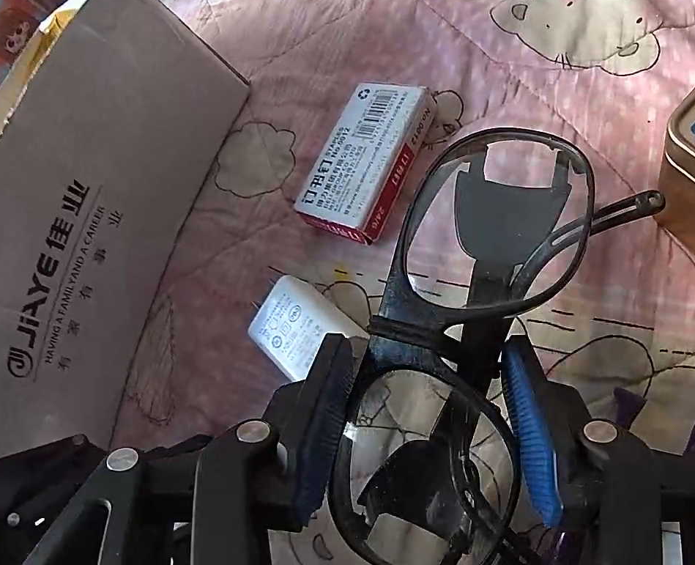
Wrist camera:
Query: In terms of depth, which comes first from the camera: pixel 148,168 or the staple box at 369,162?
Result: The staple box at 369,162 is closer to the camera.
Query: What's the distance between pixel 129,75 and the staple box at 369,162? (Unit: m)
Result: Around 0.128 m, point to point.
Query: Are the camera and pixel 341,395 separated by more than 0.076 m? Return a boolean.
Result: True
